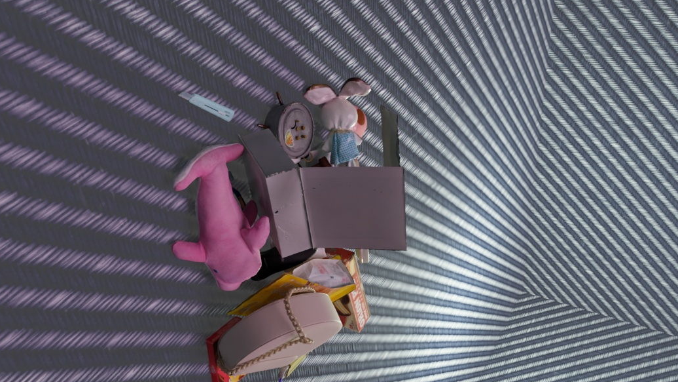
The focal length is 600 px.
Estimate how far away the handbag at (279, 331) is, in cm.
109.3
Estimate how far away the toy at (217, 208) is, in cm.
98.4
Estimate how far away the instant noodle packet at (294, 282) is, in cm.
116.0
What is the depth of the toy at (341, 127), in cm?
122.6
